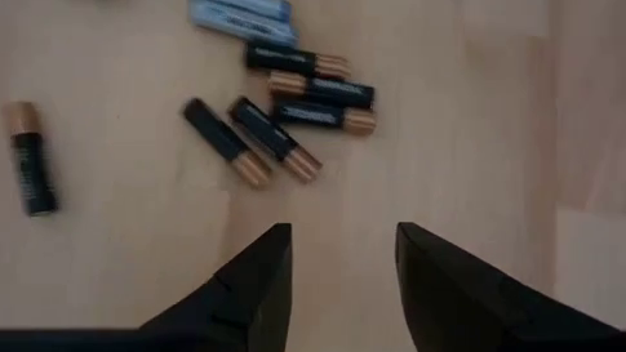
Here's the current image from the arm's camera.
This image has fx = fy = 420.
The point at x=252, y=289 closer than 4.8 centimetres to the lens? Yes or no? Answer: No.
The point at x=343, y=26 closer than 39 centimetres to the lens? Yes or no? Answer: Yes.
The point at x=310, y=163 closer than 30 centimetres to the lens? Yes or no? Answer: Yes.
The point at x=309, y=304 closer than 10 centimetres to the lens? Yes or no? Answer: No.
